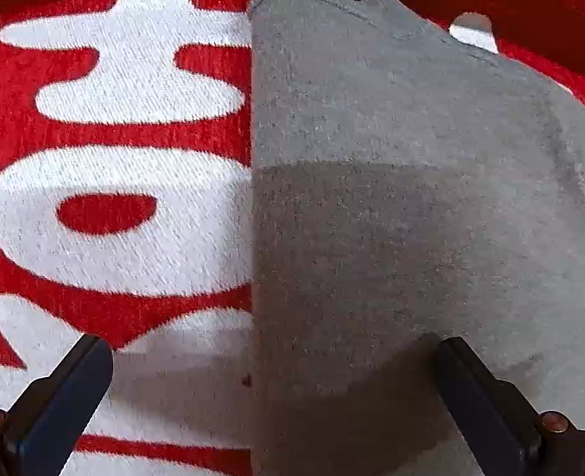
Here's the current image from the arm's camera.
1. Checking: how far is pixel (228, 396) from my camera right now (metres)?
From where the picture was taken, pixel (228, 396) is about 0.154 m away.
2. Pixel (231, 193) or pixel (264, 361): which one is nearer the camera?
Looking at pixel (231, 193) and pixel (264, 361), what sits nearer the lens is pixel (264, 361).
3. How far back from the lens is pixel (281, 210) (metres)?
The range from the camera to pixel (281, 210) is 0.129 m.
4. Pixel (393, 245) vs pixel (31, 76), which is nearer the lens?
Between pixel (393, 245) and pixel (31, 76), the one more in the foreground is pixel (393, 245).
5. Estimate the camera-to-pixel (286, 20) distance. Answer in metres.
From the viewpoint of this photo, pixel (286, 20) is 0.143 m away.
